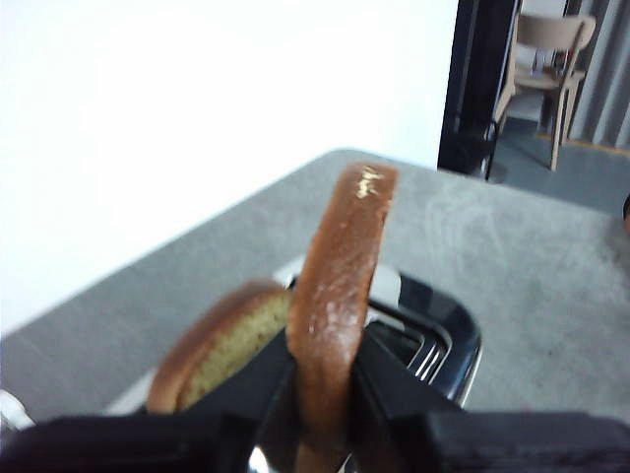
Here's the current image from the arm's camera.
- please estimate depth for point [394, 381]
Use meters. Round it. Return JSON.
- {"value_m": 0.09}
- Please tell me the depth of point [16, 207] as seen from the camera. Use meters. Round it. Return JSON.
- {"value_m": 0.50}
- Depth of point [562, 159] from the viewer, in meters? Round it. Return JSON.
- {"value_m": 2.99}
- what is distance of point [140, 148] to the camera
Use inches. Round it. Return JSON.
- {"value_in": 24}
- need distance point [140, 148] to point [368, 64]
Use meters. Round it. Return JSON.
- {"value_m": 0.63}
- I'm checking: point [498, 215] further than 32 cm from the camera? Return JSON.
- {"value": true}
